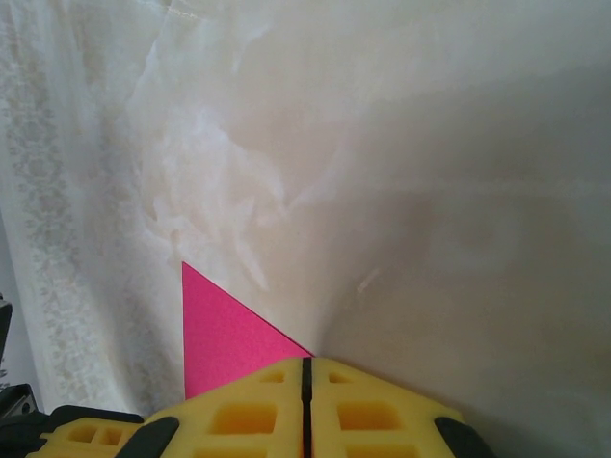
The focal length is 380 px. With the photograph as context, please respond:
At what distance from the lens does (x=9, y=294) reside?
60.0cm

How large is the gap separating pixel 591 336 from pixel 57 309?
419 mm

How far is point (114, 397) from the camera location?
0.843ft

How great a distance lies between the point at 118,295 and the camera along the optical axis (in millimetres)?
208

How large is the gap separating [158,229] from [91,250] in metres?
0.110

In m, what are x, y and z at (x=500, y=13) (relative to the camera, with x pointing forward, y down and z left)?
(0.053, -0.030, -0.028)

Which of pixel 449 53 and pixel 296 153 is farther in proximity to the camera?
pixel 296 153

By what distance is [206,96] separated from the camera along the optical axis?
0.362ft

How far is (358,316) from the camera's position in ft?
0.270

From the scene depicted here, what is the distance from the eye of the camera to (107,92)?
0.166m

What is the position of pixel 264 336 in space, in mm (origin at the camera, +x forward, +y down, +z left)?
(109, 31, 12)

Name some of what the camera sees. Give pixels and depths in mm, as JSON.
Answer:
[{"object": "sheet", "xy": [215, 336], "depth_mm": 132}]

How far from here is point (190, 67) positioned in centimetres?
11.4

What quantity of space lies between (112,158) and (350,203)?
0.465 feet

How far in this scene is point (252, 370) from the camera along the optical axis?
118 mm

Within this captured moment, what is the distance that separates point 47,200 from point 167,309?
8.39 inches

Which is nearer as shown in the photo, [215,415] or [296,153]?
[215,415]

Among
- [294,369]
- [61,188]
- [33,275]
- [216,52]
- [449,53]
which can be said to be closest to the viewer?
[449,53]
